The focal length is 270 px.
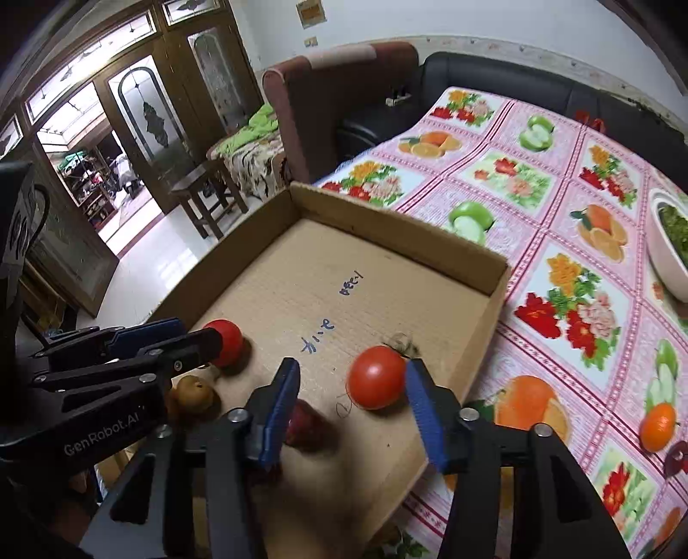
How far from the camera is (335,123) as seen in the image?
1.099 m

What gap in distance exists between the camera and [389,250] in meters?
0.209

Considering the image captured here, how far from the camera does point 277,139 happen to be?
152.1cm

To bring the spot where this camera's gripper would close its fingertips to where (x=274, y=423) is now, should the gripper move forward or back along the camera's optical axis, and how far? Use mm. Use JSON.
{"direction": "back", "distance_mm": 55}

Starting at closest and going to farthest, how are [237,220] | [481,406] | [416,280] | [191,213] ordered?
[481,406]
[416,280]
[191,213]
[237,220]

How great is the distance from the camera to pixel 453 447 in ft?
0.211

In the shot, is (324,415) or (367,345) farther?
(367,345)

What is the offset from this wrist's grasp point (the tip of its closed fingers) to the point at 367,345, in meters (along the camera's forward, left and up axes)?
(0.037, -0.009, 0.005)

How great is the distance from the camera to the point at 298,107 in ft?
3.054

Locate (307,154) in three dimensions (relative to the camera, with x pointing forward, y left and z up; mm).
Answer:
(1137, 209, 683)

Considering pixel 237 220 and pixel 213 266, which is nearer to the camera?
pixel 213 266

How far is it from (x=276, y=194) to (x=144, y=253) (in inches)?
99.14

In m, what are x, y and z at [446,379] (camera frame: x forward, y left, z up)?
(0.146, -0.057, -0.050)

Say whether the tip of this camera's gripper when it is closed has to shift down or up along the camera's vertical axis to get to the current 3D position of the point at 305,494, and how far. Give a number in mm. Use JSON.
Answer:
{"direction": "down", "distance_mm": 75}

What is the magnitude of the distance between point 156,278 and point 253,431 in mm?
2129

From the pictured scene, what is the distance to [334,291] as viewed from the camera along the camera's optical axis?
0.195 meters

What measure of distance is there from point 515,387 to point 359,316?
4.53 inches

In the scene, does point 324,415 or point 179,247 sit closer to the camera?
point 324,415

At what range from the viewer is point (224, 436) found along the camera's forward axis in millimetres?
62

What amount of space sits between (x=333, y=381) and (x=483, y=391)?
93 mm

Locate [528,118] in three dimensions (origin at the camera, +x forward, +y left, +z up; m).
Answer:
(0.257, -0.260, 0.261)

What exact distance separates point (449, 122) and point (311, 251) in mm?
301

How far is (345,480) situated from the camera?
12.0 centimetres

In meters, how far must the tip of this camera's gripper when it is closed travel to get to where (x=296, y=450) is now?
0.062

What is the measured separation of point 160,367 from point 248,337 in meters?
0.096

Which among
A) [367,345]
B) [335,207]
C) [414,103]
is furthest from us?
[414,103]

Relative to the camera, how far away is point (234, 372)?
169 millimetres
